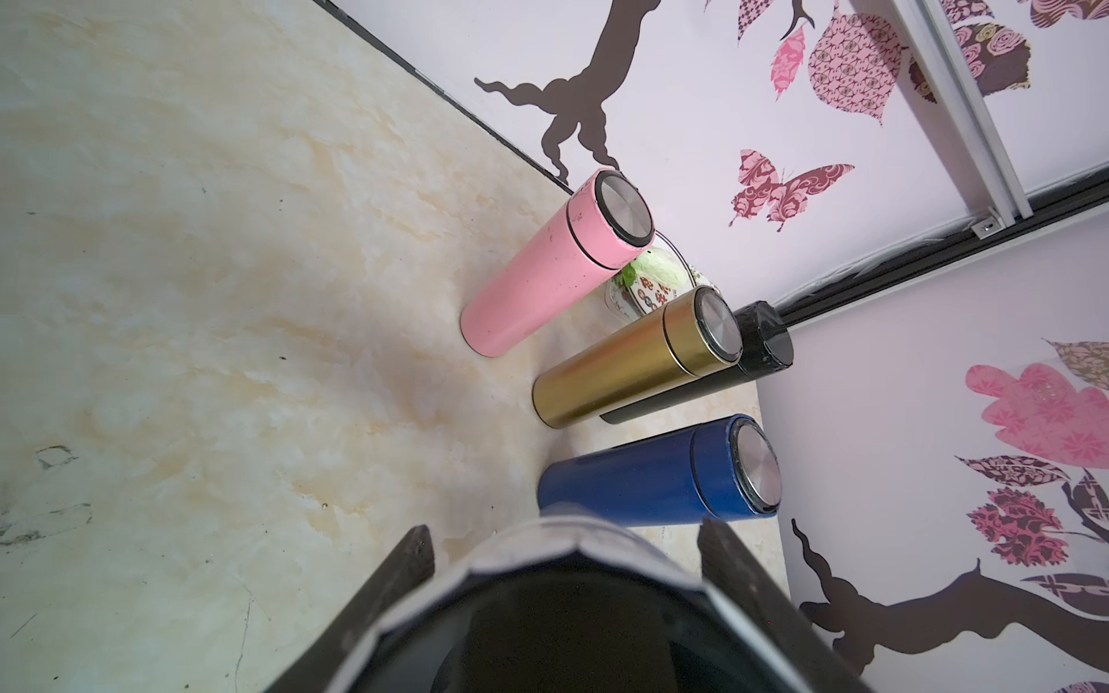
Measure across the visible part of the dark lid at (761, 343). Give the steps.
Real span ≈ 5.9 cm
Opposite edges: (748, 305), (771, 372)
Span in pixels = √((771 − 748)² + (372 − 305)²) = 71 px
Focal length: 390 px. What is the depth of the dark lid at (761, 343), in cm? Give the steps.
Depth = focal length × real span ÷ span in pixels = 390 × 5.9 ÷ 71 = 32.4 cm
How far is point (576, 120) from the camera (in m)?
0.575
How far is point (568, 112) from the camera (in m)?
0.566
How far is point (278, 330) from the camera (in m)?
0.310
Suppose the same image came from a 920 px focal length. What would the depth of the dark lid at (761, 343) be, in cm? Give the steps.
Depth = focal length × real span ÷ span in pixels = 920 × 5.9 ÷ 71 = 76.5 cm
